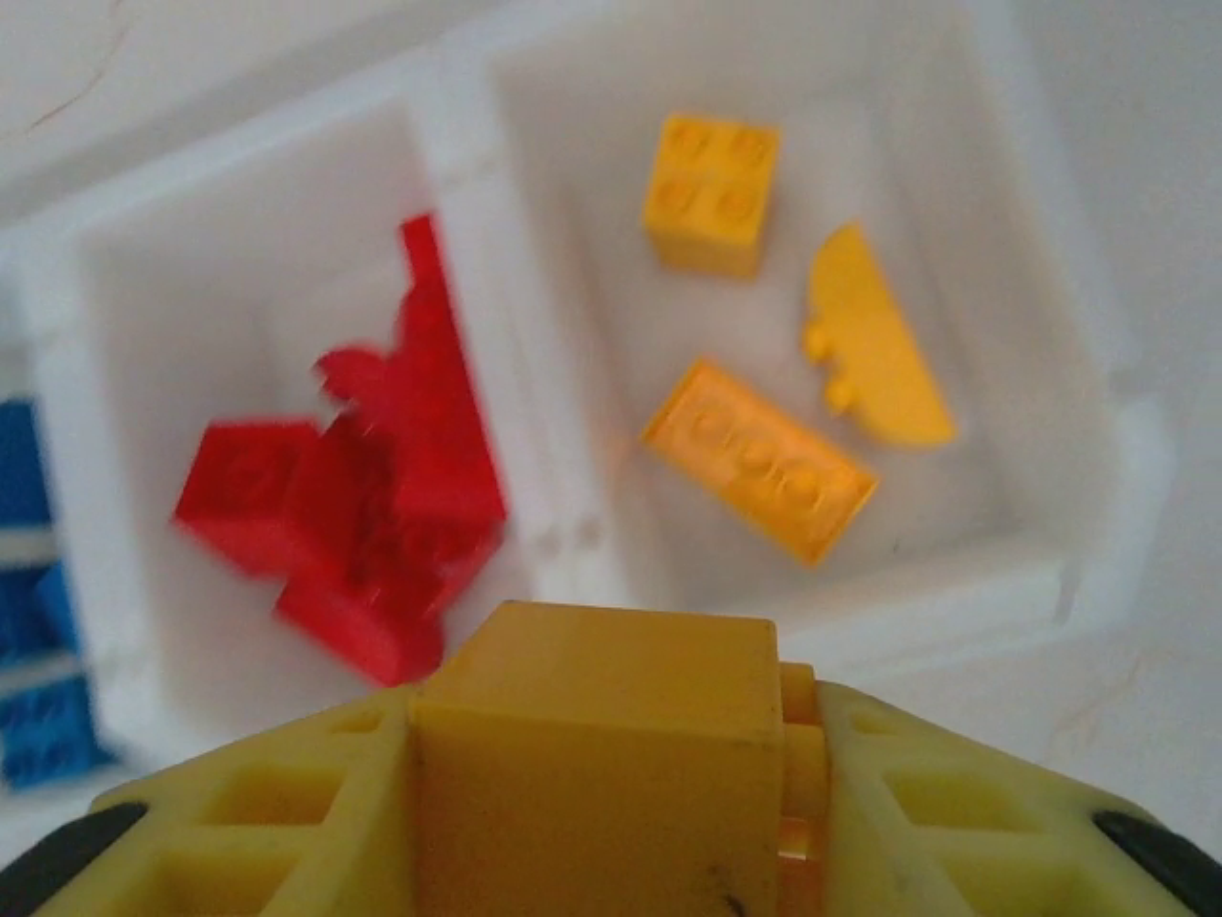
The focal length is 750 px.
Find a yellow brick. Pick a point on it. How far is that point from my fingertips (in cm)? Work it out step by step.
Where the fingertips would meet: pixel (618, 727), depth ≈ 9.4 cm
Yellow brick: pixel (596, 698), depth ≈ 7.7 cm
Ahead = object depth - fingertip depth = 7.7 - 9.4 = -1.7 cm
Right of the fingertips ≈ -0.2 cm
Down from the fingertips ≈ -0.9 cm
Straight-line distance = √(ahead² + right² + down²) = √((-1.7)² + (-0.2)² + (-0.9)²) = 1.9 cm
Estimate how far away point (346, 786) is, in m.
0.07
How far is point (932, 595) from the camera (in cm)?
18.0
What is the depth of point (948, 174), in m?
0.19
